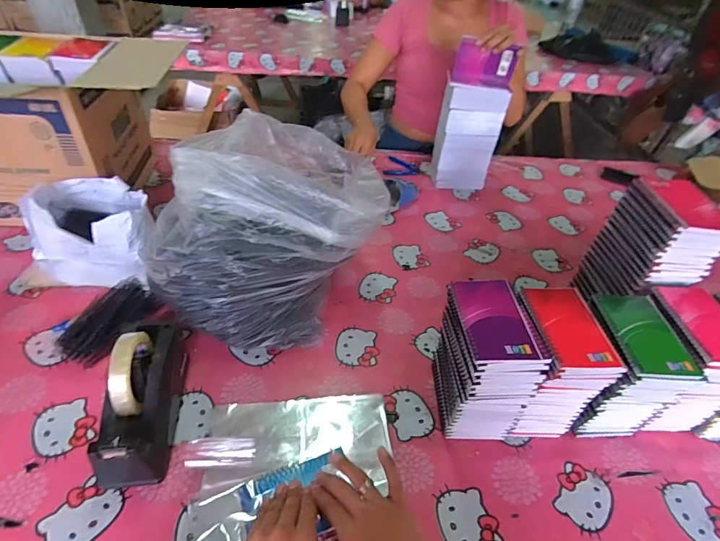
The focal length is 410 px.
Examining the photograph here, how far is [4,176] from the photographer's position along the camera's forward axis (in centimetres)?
81.9

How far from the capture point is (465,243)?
96.9cm

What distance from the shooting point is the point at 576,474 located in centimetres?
59.4

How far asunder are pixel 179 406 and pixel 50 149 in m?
0.564

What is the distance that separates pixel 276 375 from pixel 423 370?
24.8 cm

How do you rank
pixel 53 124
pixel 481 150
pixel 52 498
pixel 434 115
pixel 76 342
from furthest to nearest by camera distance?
pixel 434 115 → pixel 481 150 → pixel 53 124 → pixel 76 342 → pixel 52 498

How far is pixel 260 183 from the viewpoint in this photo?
61.6cm

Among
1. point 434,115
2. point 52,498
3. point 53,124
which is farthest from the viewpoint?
point 434,115

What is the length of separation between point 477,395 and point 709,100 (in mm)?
2178

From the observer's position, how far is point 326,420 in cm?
61.3

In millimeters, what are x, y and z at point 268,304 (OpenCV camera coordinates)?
(-149, 56, 671)

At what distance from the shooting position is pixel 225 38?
2.138m

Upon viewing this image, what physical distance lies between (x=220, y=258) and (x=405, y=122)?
879 millimetres

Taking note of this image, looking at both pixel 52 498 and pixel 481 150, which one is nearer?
pixel 52 498

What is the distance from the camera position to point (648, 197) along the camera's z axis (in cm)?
63.2

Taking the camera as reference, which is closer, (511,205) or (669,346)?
(669,346)

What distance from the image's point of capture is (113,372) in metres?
0.513

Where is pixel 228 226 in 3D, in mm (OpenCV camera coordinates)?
(-188, -64, 591)

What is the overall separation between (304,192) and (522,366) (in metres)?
0.389

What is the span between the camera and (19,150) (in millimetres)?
789

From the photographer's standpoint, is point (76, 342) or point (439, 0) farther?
point (439, 0)

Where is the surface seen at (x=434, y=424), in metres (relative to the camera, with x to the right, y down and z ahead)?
(0.114, 0.234, 0.626)

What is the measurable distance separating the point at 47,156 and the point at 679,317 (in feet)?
3.637
